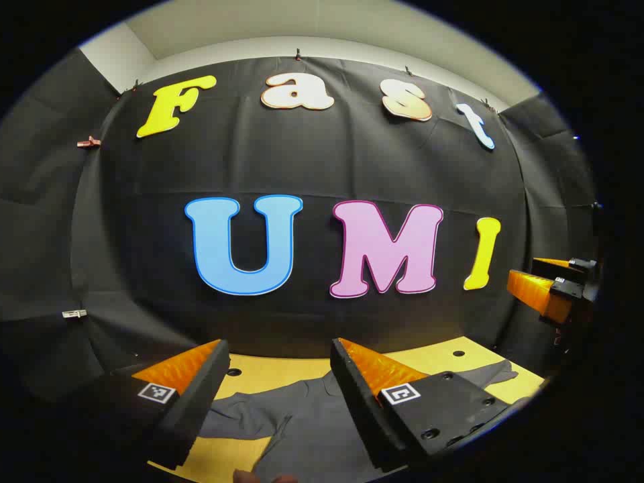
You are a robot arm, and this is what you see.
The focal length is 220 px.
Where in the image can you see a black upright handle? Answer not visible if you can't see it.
not visible
